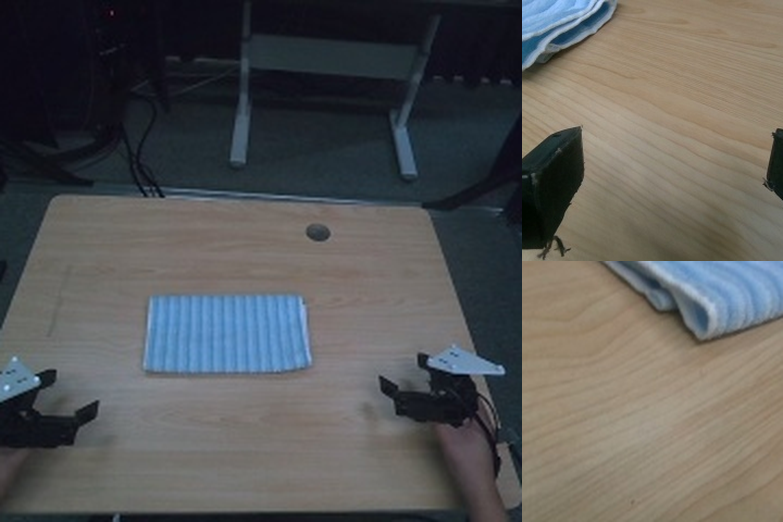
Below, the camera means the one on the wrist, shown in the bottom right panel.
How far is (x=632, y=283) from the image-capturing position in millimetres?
204

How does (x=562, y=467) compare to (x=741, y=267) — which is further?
(x=741, y=267)

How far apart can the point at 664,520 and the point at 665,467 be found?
0.067 ft

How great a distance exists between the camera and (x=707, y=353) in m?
0.186

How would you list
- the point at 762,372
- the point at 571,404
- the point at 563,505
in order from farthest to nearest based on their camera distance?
the point at 762,372, the point at 571,404, the point at 563,505

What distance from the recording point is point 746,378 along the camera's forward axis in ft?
0.592

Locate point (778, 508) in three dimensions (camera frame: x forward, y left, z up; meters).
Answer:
(0.140, -0.044, -0.041)

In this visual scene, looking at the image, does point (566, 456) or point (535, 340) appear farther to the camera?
point (535, 340)

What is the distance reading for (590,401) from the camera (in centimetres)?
15.0

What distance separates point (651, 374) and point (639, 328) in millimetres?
29

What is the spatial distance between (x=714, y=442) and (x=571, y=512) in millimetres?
62

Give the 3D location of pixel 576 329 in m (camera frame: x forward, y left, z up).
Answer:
(0.174, 0.035, 0.028)

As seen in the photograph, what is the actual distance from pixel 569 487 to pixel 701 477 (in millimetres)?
47

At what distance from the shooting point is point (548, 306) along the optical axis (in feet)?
0.592

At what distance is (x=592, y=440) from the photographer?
0.138 meters

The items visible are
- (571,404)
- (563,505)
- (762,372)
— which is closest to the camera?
(563,505)

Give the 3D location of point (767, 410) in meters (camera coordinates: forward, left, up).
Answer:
(0.171, -0.048, -0.008)

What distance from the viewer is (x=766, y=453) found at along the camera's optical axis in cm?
15.5

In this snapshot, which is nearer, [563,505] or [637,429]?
[563,505]

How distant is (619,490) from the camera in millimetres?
129

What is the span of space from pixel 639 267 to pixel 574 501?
0.129 meters

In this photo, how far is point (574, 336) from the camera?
0.561 ft

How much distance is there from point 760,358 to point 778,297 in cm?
3.8
